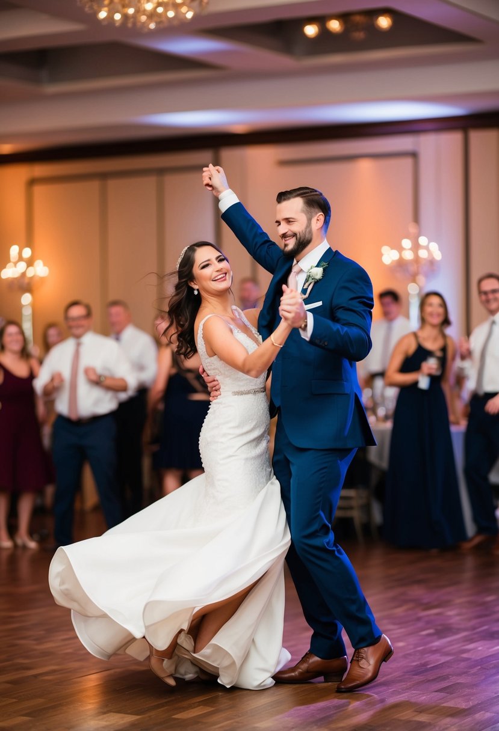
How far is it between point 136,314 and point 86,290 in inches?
24.2

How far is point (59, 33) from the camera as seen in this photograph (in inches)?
285

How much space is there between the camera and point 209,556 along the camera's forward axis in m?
3.14

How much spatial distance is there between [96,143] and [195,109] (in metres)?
1.87

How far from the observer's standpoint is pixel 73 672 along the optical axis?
375cm

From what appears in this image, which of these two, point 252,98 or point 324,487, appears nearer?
point 324,487

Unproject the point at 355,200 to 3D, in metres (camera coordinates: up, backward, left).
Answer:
(1.57, -9.78, -1.01)

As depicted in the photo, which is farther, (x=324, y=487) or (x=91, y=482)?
(x=91, y=482)

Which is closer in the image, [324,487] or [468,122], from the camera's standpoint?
[324,487]

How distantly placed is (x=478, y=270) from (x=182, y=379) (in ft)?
11.7

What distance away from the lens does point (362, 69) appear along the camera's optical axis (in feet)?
27.3

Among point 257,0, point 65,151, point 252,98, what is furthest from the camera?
point 65,151

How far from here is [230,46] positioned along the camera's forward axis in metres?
7.57

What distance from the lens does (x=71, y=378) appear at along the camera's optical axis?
6789 millimetres

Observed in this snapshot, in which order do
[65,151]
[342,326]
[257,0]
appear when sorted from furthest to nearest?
[65,151], [257,0], [342,326]

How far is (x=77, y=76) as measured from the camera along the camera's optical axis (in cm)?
889

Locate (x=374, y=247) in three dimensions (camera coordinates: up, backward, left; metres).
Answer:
(1.11, -9.74, -1.18)

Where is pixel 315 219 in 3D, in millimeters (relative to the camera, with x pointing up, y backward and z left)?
(467, -3285, -211)

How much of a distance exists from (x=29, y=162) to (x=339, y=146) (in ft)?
10.7

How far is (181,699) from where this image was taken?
10.8ft

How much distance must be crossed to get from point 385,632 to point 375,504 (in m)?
3.37

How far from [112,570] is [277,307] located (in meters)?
1.01

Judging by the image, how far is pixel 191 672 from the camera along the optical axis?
11.5ft
